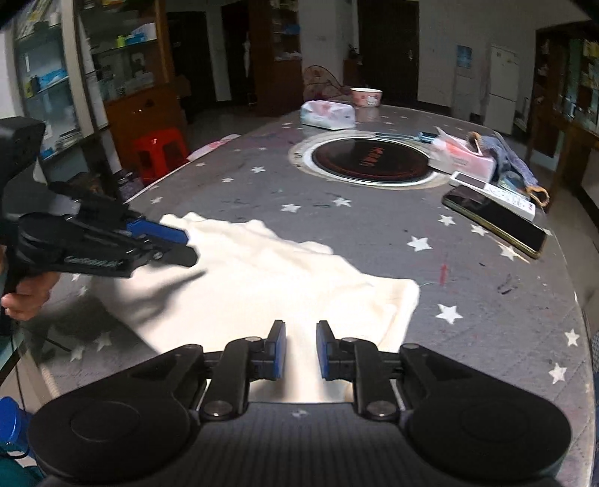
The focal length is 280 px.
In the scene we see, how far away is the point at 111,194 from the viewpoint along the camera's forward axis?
1376 mm

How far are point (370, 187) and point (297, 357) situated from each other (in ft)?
0.99

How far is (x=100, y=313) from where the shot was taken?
0.23m

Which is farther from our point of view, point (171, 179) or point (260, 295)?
point (171, 179)

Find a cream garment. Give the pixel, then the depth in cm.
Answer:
(270, 285), 22.5 cm

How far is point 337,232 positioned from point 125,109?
207.5 cm

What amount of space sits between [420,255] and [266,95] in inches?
149.90

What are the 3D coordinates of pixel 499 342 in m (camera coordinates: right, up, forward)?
(0.172, -0.072, 0.185)

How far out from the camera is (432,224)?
1.029ft

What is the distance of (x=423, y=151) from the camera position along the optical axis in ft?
1.69

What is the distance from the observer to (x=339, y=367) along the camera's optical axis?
9.1cm

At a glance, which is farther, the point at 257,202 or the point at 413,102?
the point at 413,102

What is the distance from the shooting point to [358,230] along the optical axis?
0.31 meters

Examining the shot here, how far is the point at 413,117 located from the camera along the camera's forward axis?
0.76 meters

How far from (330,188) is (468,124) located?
75.0 centimetres

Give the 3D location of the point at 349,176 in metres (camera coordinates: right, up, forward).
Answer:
(0.081, 0.132, 0.426)

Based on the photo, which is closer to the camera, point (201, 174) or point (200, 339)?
point (200, 339)

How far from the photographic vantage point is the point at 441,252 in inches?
10.80
